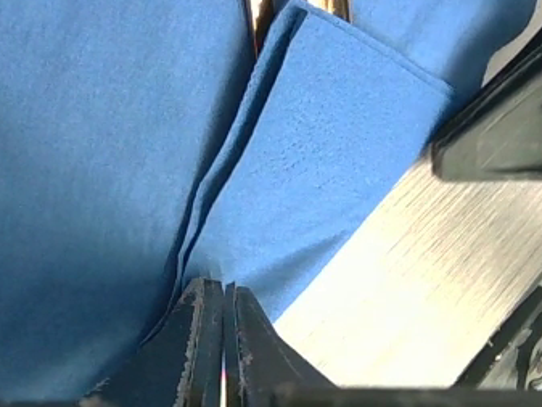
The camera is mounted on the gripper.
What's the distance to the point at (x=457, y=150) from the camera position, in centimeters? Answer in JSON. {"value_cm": 21}
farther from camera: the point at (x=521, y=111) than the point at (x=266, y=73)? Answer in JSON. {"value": true}
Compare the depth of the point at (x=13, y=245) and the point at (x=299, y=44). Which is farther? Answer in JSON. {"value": "point at (x=299, y=44)"}
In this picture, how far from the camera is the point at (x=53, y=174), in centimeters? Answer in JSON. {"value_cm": 11}
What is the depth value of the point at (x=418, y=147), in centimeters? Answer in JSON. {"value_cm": 20}
